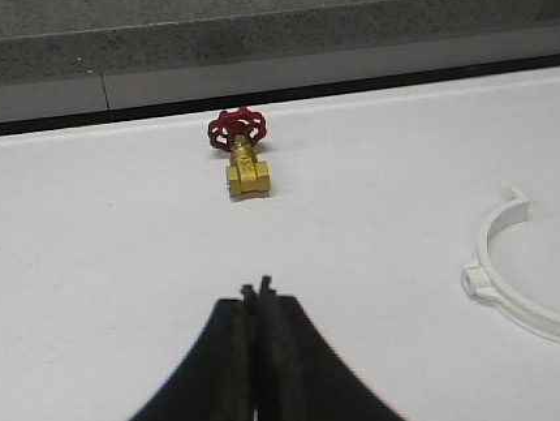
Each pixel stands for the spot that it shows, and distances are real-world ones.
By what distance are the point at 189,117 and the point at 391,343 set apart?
0.301 m

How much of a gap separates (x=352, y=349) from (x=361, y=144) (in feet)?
0.712

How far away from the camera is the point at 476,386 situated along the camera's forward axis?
0.395 m

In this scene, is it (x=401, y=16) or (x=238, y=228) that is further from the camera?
(x=401, y=16)

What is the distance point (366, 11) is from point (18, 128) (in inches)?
13.41

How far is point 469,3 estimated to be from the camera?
58.2 cm

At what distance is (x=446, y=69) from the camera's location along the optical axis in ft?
2.123

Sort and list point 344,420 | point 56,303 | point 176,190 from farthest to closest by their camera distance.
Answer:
point 176,190 > point 56,303 > point 344,420

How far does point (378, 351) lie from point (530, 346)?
0.095 meters

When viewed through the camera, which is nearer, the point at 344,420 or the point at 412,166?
the point at 344,420

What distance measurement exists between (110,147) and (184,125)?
72 millimetres

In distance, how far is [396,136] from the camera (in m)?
0.579

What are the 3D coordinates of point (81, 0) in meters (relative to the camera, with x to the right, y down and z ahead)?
(-0.182, -0.192, 0.576)

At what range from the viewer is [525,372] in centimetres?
40.2

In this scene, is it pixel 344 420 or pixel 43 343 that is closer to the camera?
pixel 344 420

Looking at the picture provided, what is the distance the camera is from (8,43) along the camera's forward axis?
526mm

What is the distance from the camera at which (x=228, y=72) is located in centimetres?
59.9

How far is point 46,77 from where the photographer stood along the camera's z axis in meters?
0.556

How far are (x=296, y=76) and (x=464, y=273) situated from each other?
0.266m

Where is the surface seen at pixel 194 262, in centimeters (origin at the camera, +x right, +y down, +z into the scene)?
(-6.3, 3.9, 47.1)

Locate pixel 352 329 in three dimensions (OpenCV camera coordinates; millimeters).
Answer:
(47, 78, 426)

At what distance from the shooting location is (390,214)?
19.94 inches

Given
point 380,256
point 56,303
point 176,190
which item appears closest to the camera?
point 56,303
